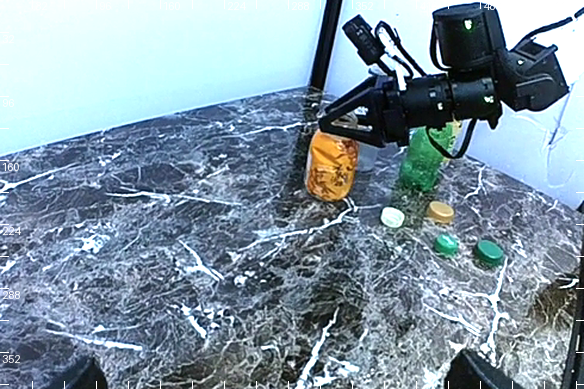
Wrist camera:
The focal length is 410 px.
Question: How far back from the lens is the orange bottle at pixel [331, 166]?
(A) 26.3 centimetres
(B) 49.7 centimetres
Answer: (B) 49.7 centimetres

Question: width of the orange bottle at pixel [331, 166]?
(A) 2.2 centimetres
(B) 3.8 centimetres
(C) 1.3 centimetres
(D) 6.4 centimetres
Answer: (D) 6.4 centimetres

